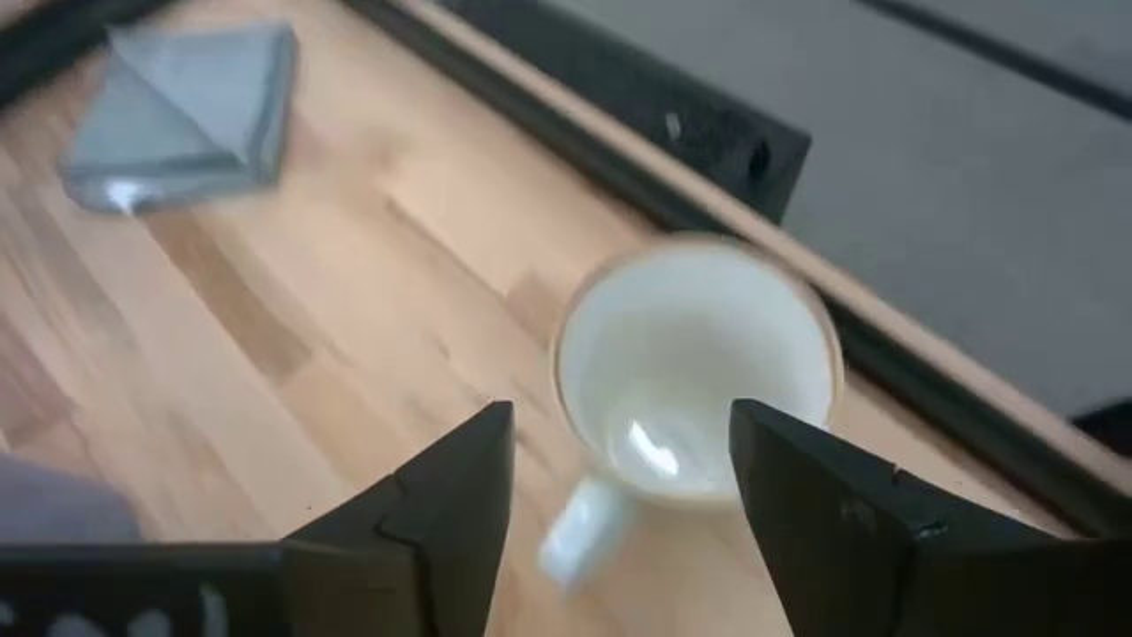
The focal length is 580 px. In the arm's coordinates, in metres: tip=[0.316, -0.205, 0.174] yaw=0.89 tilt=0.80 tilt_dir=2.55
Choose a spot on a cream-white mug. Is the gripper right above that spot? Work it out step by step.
Cream-white mug: at (694, 376)
Going straight down, the gripper lands at: (624, 481)
Offset right in the picture ≈ 0.026 m
Offset up in the picture ≈ 0.039 m
Picture right, in the arm's axes = (cos(yaw), sin(yaw)) = (cos(0.89), sin(0.89)) = (0.629, 0.777)
Picture up, in the arm's axes = (-sin(yaw), cos(yaw)) = (-0.777, 0.629)
Move = offset right * picture right + offset up * picture up = 0.026 * (0.629, 0.777) + 0.039 * (-0.777, 0.629) = (-0.014, 0.045) m
New position = tip + move = (0.316, -0.205) + (-0.014, 0.045) = (0.302, -0.160) m
Length of the move = sqrt((-0.014)^2 + 0.045^2) = 0.047 m
Lined up (within 0.02 m)? 0.047 >= 0.02, so no
